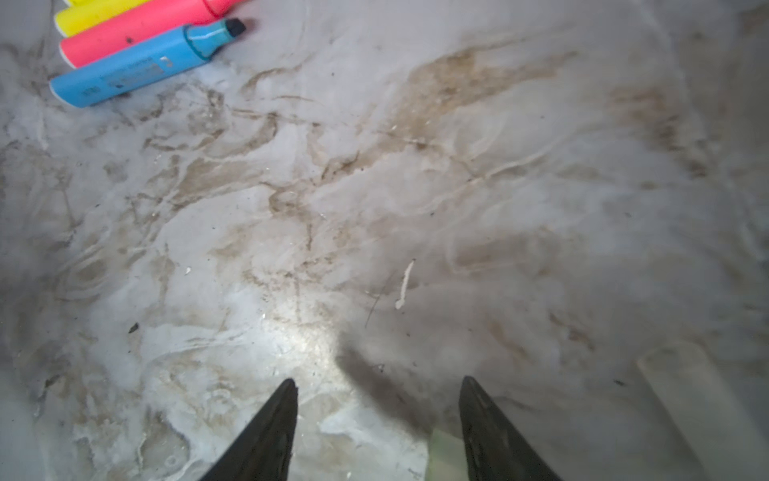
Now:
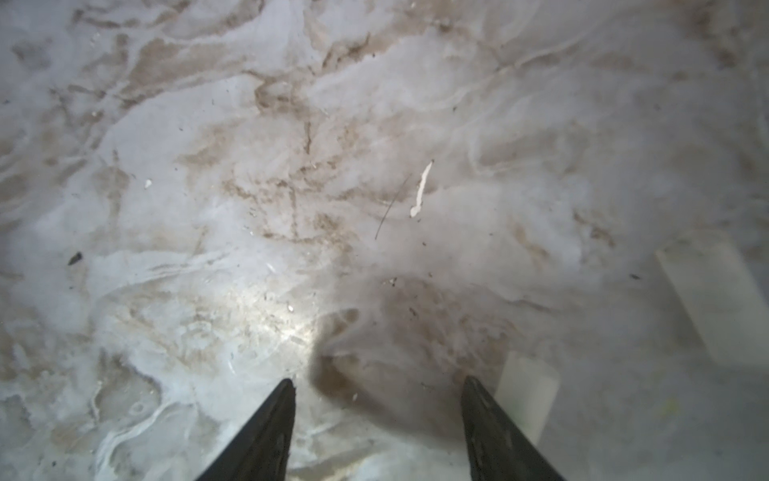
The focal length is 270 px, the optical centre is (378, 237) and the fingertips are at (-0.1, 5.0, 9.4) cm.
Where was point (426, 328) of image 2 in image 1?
[412, 415]
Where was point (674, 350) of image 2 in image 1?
[669, 465]
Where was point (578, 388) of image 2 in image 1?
out of view
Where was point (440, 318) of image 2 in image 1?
[425, 407]
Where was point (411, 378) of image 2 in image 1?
[399, 462]
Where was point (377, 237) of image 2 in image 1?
[367, 326]
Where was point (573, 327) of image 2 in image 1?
[557, 429]
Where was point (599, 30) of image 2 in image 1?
[563, 144]
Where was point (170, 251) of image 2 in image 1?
[201, 327]
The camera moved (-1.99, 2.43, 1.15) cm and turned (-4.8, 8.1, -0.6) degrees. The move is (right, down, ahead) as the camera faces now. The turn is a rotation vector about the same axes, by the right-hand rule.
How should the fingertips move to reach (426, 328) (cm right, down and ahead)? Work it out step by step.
In image 1: (412, 415)
Lens distortion: small
Without the rotation = (412, 415) rotated by (4.8, -8.1, 0.6) degrees = (371, 383)
Parallax in x = 371 − 426 = -55 px
Pixels from centre = 371 − 378 = -7 px
Depth = (focal length × move right − pixels from centre × move ahead) ÷ parallax = (270 × (-1.99) − (-7) × 1.15) ÷ (-55) = (-537.3 − (-8.05)) ÷ (-55) = -529.25 ÷ (-55) = 9.6 cm
Right of the camera ≈ 1.7 cm
Down from the camera ≈ 3.0 cm
Offset = (right, down, depth) − fingertips = (1.7, 3.0, 9.6) − (-0.1, 5.0, 9.4) = (1.8, -2.0, 0.2) cm
Is that point where the fingertips would close? maybe
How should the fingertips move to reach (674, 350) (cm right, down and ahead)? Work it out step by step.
In image 1: (669, 465)
Lens distortion: small
Without the rotation = (669, 465) rotated by (4.8, -8.1, 0.6) degrees = (582, 407)
Parallax in x = 582 − 674 = -92 px
Pixels from centre = 582 − 378 = 204 px
Depth = (focal length × move right − pixels from centre × move ahead) ÷ parallax = (270 × (-1.99) − 204 × 1.15) ÷ (-92) = (-537.3 − 234.6) ÷ (-92) = -771.9 ÷ (-92) = 8.4 cm
Right of the camera ≈ 9.2 cm
Down from the camera ≈ 3.3 cm
Offset = (right, down, depth) − fingertips = (9.2, 3.3, 8.4) − (-0.1, 5.0, 9.4) = (9.3, -1.7, -1.0) cm
Is that point where the fingertips would close? no
